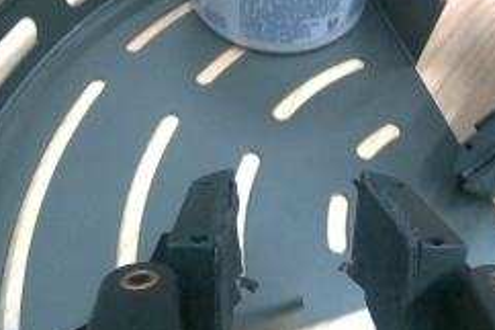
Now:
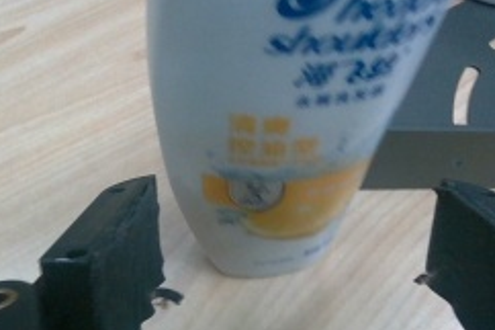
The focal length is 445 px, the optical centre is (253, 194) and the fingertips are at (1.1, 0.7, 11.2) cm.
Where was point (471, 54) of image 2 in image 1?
[254, 129]
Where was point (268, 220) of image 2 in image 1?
out of view
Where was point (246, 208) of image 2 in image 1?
out of view
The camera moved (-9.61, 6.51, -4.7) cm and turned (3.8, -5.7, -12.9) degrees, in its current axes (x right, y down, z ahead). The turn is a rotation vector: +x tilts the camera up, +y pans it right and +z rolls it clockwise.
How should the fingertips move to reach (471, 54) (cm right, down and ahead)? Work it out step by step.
In image 1: (254, 129)
Lens distortion: small
Corrected for the turn = (254, 129) rotated by (-3.8, 5.7, 12.9) degrees = (309, 165)
Disparity in x = 309 − 471 = -162 px
Pixels from centre = 309 − 253 = 56 px
Depth = (focal length × move right − pixels from centre × move ahead) ÷ disparity = (445 × (-9.61) − 56 × (-4.7)) ÷ (-162) = (-4276.45 − (-263.2)) ÷ (-162) = -4013.25 ÷ (-162) = 24.8 cm
Right of the camera ≈ 12.3 cm
Down from the camera ≈ -7.9 cm
From the fingertips = (right, down, depth) − fingertips = (12.3, -7.9, 24.8) − (1.1, 0.7, 11.2) = (11.2, -8.6, 13.6) cm
Is that point where the fingertips would close? no
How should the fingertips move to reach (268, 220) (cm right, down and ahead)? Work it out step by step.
In image 1: out of view, so can't triangulate
Estimated depth ≈ 12.7 cm
Right of the camera = (x − centre x) × depth ÷ focal length = (268 − 253) × 12.7 ÷ 445 = 0.4 cm
Down from the camera = (y − centre y) × depth ÷ focal length = (220 − 194) × 12.7 ÷ 445 = 0.7 cm
From the fingertips = (right, down, depth) − fingertips = (0.4, 0.7, 12.7) − (1.1, 0.7, 11.2) = (-0.7, 0.0, 1.5) cm
Is that point where the fingertips would close? maybe
